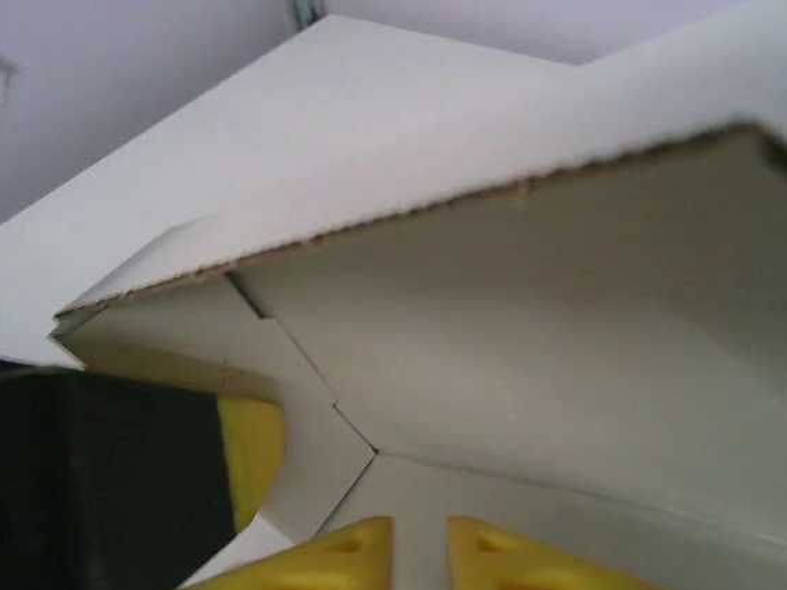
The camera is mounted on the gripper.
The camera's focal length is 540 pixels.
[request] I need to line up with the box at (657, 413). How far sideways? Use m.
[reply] right: 0.044 m
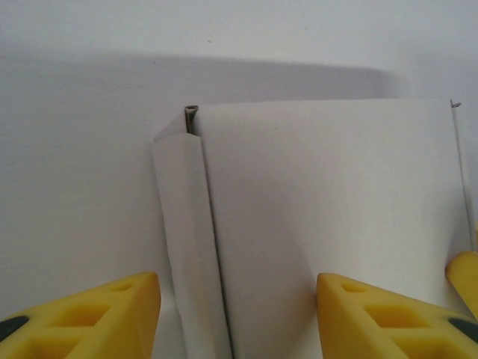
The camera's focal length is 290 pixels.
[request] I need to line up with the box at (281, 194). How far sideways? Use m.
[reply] right: 0.012 m
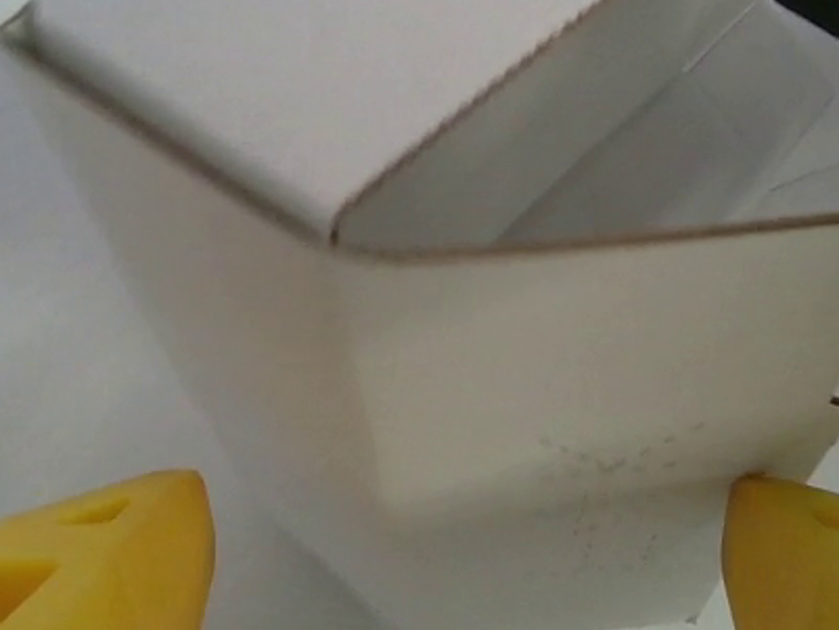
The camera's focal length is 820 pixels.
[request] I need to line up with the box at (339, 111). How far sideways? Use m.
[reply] left: 0.011 m
